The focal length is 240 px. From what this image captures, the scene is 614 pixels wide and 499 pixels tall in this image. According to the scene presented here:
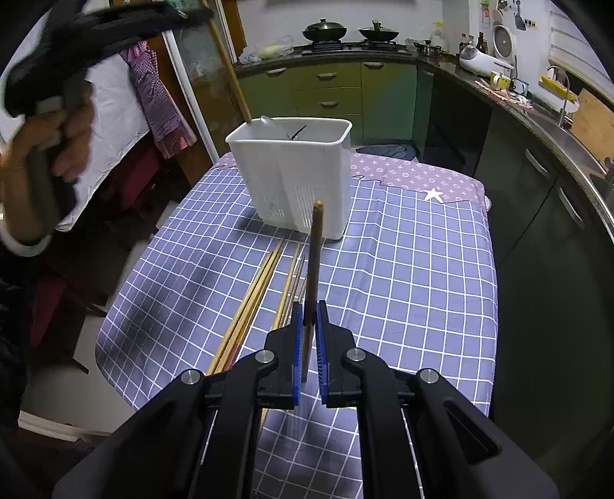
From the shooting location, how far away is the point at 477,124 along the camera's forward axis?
2.223ft

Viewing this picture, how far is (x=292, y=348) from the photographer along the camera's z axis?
8.7cm

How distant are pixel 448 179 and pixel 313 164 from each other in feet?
1.03

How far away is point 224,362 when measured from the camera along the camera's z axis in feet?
0.82

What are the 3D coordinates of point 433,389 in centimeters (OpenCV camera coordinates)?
(4.2, 4.4, 6.0)

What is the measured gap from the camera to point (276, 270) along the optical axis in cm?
32.2

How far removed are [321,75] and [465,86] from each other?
0.94 meters

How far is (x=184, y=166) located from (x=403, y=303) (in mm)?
1516

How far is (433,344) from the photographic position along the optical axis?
23.0 cm

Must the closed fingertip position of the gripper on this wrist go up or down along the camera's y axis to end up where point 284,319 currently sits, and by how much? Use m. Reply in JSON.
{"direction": "down", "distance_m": 0.043}

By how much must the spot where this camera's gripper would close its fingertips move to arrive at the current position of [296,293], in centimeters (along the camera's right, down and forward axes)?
(-1.2, 1.4, 16.9)

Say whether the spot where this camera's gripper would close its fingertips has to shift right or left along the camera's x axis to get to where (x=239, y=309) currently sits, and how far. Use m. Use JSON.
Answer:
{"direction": "left", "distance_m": 0.085}

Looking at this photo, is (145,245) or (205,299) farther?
(145,245)

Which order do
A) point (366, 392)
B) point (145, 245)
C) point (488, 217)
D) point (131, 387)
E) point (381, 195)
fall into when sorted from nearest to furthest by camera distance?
point (366, 392), point (131, 387), point (381, 195), point (488, 217), point (145, 245)

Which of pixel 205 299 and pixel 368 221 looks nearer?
pixel 205 299

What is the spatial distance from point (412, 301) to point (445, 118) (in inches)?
48.08

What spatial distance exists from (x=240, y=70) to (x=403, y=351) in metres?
1.76

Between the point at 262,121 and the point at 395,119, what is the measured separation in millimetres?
1626

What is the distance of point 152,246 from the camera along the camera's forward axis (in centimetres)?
39.5

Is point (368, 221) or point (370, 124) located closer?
point (368, 221)

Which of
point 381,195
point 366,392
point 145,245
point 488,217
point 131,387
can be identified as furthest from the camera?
point 145,245

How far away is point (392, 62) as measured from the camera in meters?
1.09

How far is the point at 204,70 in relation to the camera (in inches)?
38.54

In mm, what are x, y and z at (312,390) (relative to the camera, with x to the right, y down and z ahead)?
(9, 148, 225)

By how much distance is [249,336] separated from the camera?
27.2cm

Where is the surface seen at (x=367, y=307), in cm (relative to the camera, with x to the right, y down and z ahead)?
(7.5, 6.5, 27.3)

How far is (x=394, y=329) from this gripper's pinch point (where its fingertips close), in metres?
0.17
